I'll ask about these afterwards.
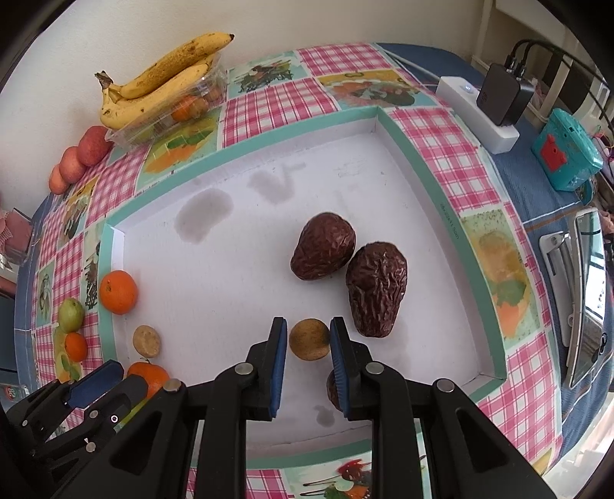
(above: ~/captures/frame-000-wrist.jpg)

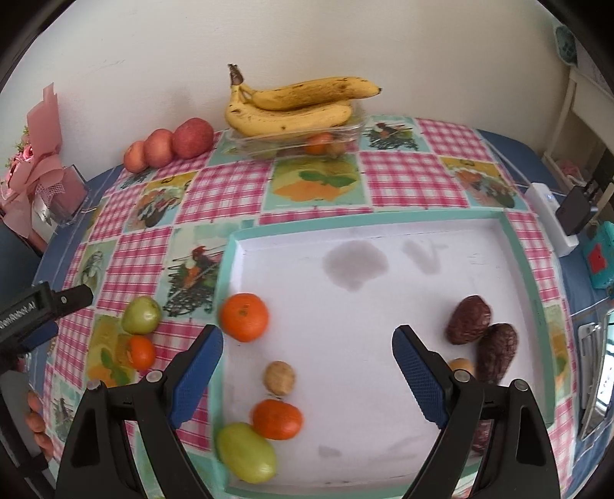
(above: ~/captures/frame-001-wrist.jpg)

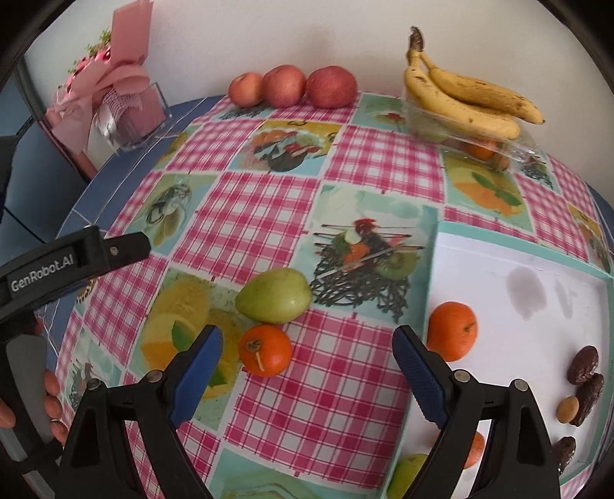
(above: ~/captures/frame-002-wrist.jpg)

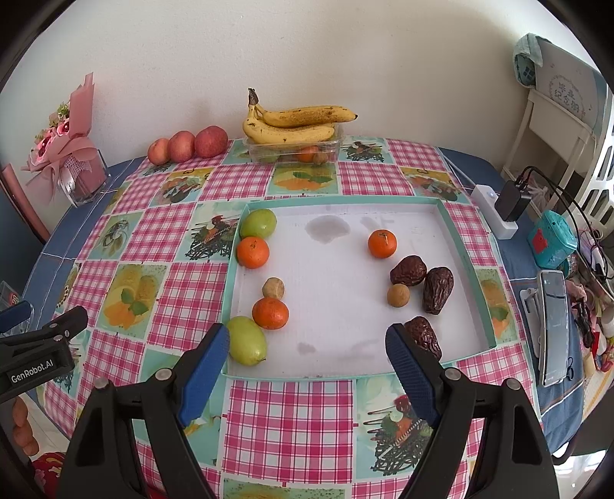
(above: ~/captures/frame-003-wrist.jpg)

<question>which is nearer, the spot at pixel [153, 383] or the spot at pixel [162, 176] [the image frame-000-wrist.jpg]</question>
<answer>The spot at pixel [153, 383].</answer>
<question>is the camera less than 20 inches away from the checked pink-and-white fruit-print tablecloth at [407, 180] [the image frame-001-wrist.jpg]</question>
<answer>Yes.</answer>
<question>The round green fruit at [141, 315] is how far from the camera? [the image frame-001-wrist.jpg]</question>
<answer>About 7 inches.</answer>
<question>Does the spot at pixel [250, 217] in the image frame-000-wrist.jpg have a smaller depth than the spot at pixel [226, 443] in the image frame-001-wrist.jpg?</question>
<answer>No.</answer>
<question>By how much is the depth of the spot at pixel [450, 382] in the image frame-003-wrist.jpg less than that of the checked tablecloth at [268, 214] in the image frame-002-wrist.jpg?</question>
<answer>6 inches.</answer>
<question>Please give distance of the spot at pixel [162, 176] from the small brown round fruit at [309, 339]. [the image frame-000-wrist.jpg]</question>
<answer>About 9 inches.</answer>
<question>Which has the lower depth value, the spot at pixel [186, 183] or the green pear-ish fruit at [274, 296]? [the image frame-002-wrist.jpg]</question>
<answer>The green pear-ish fruit at [274, 296].</answer>
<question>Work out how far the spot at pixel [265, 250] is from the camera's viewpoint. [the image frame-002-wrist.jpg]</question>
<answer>About 8 inches.</answer>
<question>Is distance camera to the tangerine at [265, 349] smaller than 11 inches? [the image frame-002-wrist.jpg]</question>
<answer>Yes.</answer>
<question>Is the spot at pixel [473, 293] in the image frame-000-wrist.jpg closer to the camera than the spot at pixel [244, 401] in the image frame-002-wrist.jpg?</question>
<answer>Yes.</answer>
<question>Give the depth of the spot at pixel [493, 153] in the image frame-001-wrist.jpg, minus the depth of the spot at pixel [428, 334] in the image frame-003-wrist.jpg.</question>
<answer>3 inches.</answer>
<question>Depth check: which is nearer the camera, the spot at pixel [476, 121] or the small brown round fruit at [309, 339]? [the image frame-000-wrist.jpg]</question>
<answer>The small brown round fruit at [309, 339].</answer>
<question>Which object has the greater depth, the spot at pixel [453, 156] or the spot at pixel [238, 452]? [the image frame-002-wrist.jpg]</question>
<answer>The spot at pixel [453, 156].</answer>
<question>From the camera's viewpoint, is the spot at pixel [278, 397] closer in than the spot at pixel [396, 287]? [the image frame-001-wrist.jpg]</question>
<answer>Yes.</answer>
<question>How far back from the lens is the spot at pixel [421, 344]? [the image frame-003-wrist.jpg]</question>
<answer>About 8 inches.</answer>
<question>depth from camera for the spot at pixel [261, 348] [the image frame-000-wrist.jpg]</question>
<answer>About 4 inches.</answer>
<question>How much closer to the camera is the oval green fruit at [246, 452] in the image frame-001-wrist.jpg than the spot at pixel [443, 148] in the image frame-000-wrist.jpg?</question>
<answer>2 inches.</answer>
